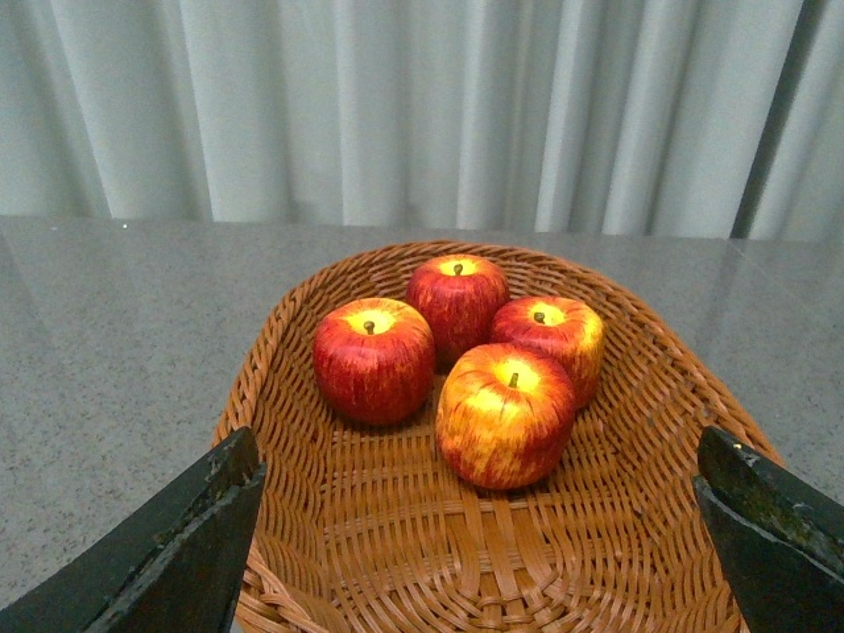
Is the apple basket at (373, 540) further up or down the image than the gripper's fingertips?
down

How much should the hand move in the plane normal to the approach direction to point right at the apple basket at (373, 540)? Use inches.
1.2 in left and 5.5 in down

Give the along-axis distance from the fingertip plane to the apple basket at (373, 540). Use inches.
3.3 in

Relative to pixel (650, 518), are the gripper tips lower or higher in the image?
higher

